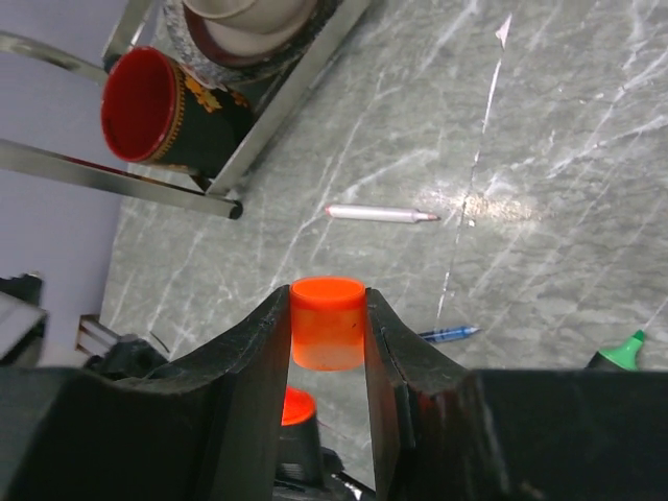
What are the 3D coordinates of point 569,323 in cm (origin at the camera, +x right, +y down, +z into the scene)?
(16.7, 5.5, 30.0)

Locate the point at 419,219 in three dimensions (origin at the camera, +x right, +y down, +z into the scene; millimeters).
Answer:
(68, -26, 364)

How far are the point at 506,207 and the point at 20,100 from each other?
58.7 centimetres

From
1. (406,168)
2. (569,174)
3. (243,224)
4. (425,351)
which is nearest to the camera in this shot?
(425,351)

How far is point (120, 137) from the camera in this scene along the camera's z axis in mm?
395

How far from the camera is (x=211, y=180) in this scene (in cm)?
46.1

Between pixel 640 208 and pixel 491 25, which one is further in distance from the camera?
pixel 491 25

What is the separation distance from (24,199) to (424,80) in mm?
530

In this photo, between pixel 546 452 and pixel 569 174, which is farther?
pixel 569 174

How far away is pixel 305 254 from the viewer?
42.8 cm

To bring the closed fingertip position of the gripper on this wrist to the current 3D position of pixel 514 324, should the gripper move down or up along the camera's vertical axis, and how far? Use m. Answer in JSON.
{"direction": "down", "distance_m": 0.040}

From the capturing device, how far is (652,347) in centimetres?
27.3

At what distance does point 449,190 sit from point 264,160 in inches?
8.59

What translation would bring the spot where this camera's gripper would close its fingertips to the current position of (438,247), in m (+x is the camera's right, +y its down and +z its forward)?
(0.089, -0.019, 0.205)

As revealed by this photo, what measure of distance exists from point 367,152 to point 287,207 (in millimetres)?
107

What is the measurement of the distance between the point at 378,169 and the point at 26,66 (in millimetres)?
471

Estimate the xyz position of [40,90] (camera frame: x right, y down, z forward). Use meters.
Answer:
(-0.390, -0.205, 0.524)

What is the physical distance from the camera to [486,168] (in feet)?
1.109

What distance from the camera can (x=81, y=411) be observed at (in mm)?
32

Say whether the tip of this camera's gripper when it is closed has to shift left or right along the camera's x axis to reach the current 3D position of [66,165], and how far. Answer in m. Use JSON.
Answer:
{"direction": "left", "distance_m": 0.211}

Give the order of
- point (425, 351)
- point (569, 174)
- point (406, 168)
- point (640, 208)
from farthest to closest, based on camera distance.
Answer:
point (406, 168)
point (569, 174)
point (640, 208)
point (425, 351)

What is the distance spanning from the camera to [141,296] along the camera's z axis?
0.571 m

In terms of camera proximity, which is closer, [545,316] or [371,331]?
[371,331]

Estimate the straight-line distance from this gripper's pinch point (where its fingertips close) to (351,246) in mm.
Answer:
252

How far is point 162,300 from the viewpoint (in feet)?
1.793

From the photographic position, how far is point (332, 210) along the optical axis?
40.5cm

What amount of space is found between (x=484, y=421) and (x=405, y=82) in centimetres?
39.1
